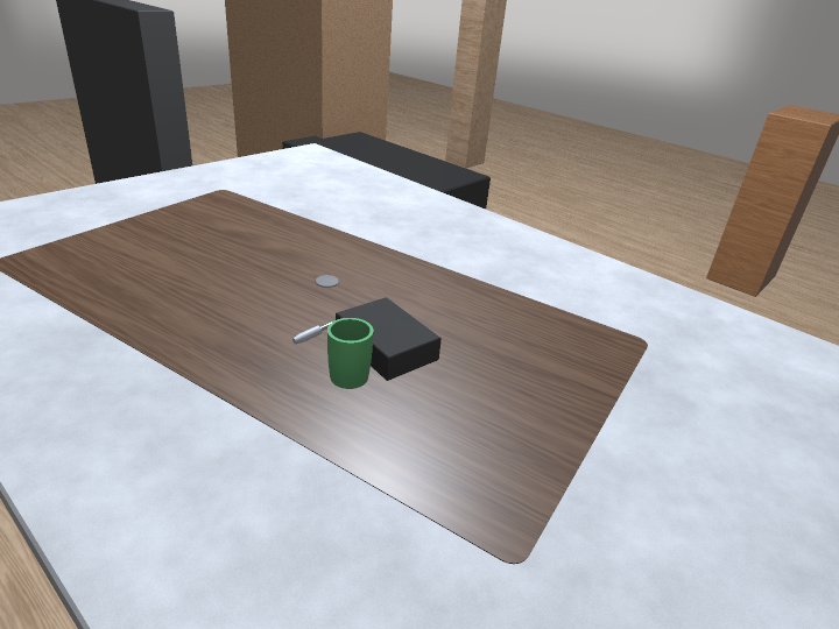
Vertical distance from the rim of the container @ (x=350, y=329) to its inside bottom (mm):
40
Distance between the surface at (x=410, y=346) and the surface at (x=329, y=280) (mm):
162
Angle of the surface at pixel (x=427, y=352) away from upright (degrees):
0
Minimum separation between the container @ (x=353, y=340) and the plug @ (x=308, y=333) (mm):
43
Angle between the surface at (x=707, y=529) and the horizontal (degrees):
0
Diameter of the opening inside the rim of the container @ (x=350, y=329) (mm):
29
